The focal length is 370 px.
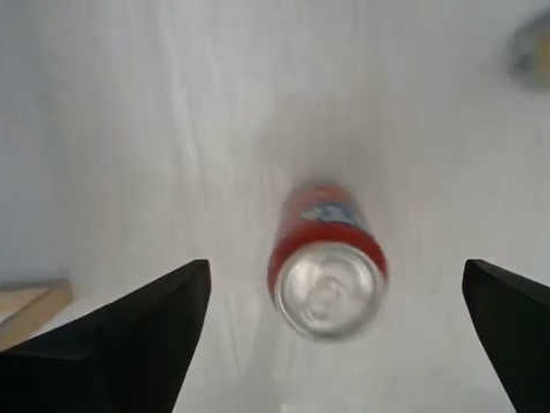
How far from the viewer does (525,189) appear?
0.280 metres

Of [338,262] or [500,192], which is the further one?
[500,192]

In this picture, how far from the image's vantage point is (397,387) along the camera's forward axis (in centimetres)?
33.6

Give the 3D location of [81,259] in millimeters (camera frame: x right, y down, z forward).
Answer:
(-164, 45, 325)

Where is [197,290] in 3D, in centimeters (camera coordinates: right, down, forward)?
(-2.0, 2.2, 9.9)

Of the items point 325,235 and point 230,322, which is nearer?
point 325,235

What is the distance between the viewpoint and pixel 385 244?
0.300 m

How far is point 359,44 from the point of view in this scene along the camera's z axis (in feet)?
0.865

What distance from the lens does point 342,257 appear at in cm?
17.4

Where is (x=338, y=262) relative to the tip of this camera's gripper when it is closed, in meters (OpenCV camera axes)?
(0.013, 0.006, 0.066)

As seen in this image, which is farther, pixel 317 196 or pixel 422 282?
pixel 422 282

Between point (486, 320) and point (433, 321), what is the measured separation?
253 mm

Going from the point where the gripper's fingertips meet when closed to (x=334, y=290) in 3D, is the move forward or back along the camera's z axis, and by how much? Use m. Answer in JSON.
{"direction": "forward", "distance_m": 0.070}

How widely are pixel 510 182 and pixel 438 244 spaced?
0.074 metres

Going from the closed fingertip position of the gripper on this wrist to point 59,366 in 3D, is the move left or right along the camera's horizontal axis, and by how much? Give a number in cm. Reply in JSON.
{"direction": "left", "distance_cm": 4.8}

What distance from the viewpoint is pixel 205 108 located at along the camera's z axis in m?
0.284

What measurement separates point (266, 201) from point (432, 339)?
0.192 metres

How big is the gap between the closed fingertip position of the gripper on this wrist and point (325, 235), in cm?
7.0

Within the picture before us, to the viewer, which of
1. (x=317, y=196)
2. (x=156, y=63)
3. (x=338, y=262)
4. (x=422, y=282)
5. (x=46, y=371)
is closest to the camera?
(x=46, y=371)

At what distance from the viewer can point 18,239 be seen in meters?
0.324

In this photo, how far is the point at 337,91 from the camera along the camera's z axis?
0.896ft

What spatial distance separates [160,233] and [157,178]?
0.046 metres

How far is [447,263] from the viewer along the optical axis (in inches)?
11.83

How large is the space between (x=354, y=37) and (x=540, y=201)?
0.641 feet

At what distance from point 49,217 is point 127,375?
0.294 metres

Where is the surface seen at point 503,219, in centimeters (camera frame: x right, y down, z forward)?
(18.6, 1.1, 28.8)

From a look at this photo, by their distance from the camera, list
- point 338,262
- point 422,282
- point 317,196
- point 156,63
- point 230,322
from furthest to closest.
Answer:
point 230,322, point 422,282, point 156,63, point 317,196, point 338,262
